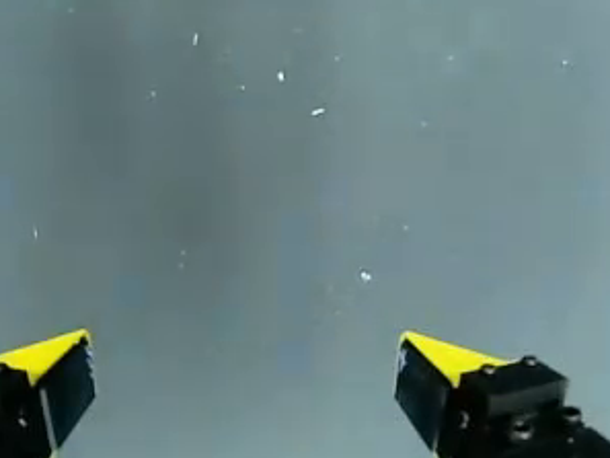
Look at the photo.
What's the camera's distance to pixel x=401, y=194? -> 25.0 centimetres
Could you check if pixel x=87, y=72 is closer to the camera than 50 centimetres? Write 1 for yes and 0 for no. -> 1
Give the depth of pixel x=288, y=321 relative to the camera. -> 24.6 centimetres
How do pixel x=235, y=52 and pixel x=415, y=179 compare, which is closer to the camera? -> pixel x=235, y=52
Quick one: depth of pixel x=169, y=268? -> 22.2 centimetres
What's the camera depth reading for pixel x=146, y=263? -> 21.8 centimetres
